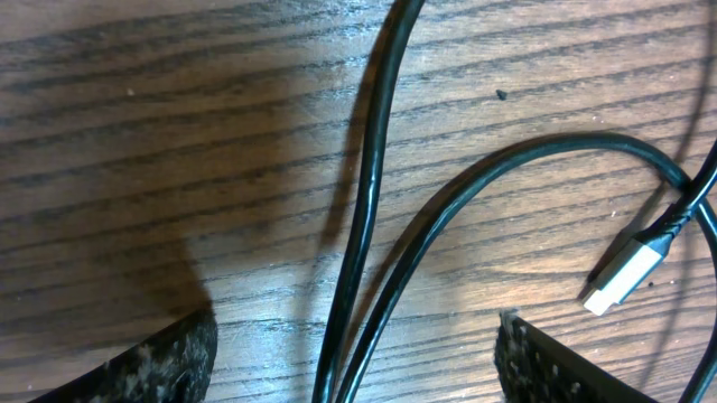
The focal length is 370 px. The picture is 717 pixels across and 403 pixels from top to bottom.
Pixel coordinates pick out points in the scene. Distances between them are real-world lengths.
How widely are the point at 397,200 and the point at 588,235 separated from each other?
70 mm

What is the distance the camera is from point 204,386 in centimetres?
9.0

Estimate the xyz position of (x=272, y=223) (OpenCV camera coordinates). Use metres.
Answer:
(-0.022, 0.005, 0.093)

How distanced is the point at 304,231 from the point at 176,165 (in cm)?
3.4

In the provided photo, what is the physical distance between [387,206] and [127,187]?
0.063 metres

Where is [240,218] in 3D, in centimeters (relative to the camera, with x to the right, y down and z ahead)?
(-3.0, 0.4, 9.1)

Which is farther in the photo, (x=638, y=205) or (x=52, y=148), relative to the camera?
(x=638, y=205)

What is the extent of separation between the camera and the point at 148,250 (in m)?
0.087

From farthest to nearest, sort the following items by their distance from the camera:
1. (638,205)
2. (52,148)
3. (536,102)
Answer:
(638,205)
(536,102)
(52,148)

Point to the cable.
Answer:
(364,224)

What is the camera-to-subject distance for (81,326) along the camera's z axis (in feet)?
0.292

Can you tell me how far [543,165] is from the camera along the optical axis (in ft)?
0.353

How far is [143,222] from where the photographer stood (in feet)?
0.280

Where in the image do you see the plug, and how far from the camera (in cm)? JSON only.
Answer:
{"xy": [622, 277], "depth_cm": 12.2}

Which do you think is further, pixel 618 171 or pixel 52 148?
pixel 618 171

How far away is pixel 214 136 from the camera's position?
8.4 cm

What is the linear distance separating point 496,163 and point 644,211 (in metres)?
0.063

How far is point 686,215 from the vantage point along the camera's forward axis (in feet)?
0.395

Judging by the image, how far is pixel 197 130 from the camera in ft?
0.270
